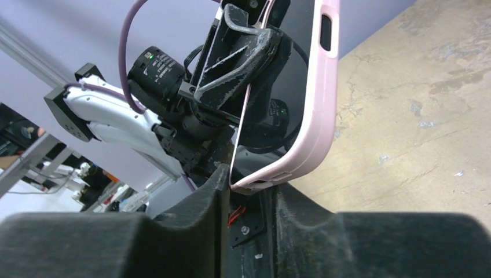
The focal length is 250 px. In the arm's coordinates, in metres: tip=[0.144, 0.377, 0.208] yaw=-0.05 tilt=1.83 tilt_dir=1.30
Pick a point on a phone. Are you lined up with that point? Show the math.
Phone: pixel (285, 132)
Spot straight below the gripper: below the image
Gap right in the image ≈ 0.041 m
Gap up in the image ≈ -0.038 m (measured in the arm's xy plane; from this camera angle, the point appears above the landing spot)
Image right, in the arm's axes = (cos(yaw), sin(yaw)) = (cos(-0.05), sin(-0.05)) = (0.999, -0.050)
Image up, in the arm's axes = (-sin(yaw), cos(yaw)) = (0.050, 0.999)
Move = gap right * image right + gap up * image up = 0.041 * (0.999, -0.050) + (-0.038) * (0.050, 0.999) = (0.039, -0.040) m
Goal = tip + move = (0.144, 0.377) + (0.039, -0.040) = (0.183, 0.337) m
Distance to move = sqrt(0.039^2 + (-0.040)^2) = 0.056 m
Lined up (within 0.02 m)? 0.056 >= 0.02, so no
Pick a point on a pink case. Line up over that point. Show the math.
Pink case: pixel (304, 157)
Spot straight below the gripper: below the image
Gap right in the image ≈ 0.044 m
Gap up in the image ≈ -0.055 m (measured in the arm's xy plane; from this camera angle, the point appears above the landing spot)
Image right, in the arm's axes = (cos(yaw), sin(yaw)) = (cos(-0.05), sin(-0.05)) = (0.999, -0.050)
Image up, in the arm's axes = (-sin(yaw), cos(yaw)) = (0.050, 0.999)
Move = gap right * image right + gap up * image up = 0.044 * (0.999, -0.050) + (-0.055) * (0.050, 0.999) = (0.041, -0.057) m
Goal = tip + move = (0.144, 0.377) + (0.041, -0.057) = (0.185, 0.320) m
Distance to move = sqrt(0.041^2 + (-0.057)^2) = 0.070 m
Lined up before the move (within 0.02 m)? 0.070 >= 0.02, so no
